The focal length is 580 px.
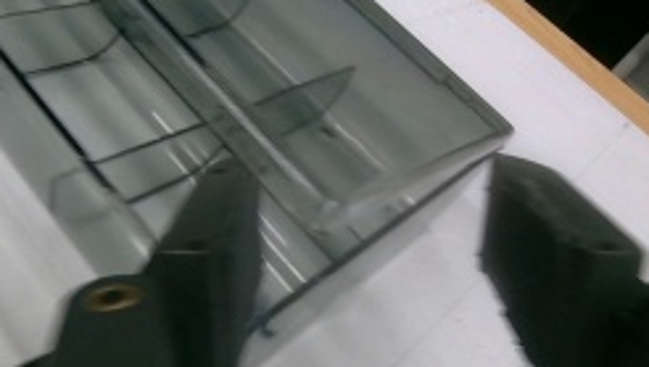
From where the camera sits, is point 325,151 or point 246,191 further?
point 325,151

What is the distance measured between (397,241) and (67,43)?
13.6 centimetres

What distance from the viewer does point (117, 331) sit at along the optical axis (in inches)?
2.46

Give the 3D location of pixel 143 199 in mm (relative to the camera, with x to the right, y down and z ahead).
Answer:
(-55, 5, 175)

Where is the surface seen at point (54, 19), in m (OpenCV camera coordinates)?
(-0.098, -0.059, 0.208)

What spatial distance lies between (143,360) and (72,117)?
0.480 feet

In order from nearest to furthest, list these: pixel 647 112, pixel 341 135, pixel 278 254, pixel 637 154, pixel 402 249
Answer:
pixel 278 254
pixel 402 249
pixel 341 135
pixel 637 154
pixel 647 112

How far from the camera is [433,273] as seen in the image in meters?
0.20

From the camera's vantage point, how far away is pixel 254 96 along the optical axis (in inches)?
8.83

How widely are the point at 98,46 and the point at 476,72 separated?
194 mm

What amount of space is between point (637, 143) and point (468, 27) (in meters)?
0.12

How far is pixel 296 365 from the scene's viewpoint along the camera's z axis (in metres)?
0.16

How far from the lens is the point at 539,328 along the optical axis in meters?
0.08

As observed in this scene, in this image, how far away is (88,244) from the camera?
0.487 ft

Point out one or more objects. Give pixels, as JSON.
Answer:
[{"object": "box", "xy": [167, 27]}]

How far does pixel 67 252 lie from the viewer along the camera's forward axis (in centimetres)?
15.6

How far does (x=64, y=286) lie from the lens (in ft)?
0.49

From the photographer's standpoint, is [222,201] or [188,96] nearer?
[222,201]
